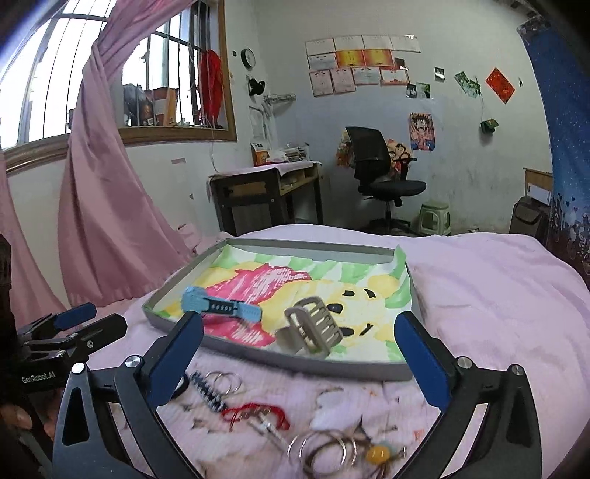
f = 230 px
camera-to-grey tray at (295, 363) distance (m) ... 0.20
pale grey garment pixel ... pale grey garment not visible
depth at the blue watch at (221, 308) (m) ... 0.27
